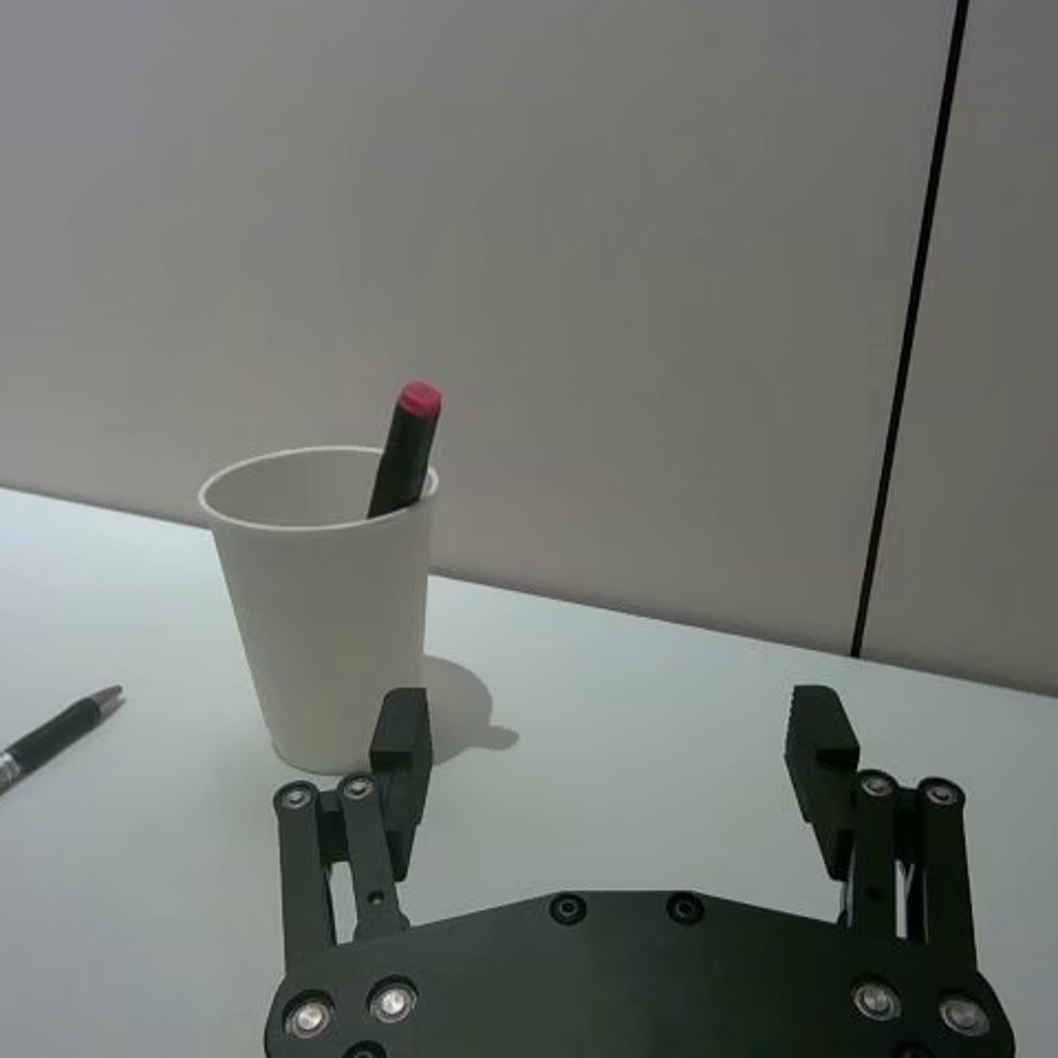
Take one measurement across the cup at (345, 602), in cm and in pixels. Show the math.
Actual size ≈ 7.1 cm
Edge pixels: (241, 633), (427, 578)
Size in pixels = √((427 − 241)² + (633 − 578)²) = 194 px
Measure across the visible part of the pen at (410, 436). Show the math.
Actual size ≈ 4.8 cm
Edge pixels: (391, 513), (424, 382)
Size in pixels = √((424 − 391)² + (513 − 382)²) = 135 px
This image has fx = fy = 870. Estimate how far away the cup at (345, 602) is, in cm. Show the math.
Depth = focal length × actual size ÷ size in pixels = 870 × 7.1 ÷ 194 = 31.8 cm
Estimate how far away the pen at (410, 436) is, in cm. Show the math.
Depth = focal length × actual size ÷ size in pixels = 870 × 4.8 ÷ 135 = 30.9 cm
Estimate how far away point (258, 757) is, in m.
0.354
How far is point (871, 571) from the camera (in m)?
0.420
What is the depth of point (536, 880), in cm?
29.7
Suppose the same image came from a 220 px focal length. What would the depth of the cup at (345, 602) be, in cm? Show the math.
Depth = focal length × actual size ÷ size in pixels = 220 × 7.1 ÷ 194 = 8.1 cm
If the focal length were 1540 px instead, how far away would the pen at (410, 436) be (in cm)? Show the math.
Depth = focal length × actual size ÷ size in pixels = 1540 × 4.8 ÷ 135 = 54.8 cm
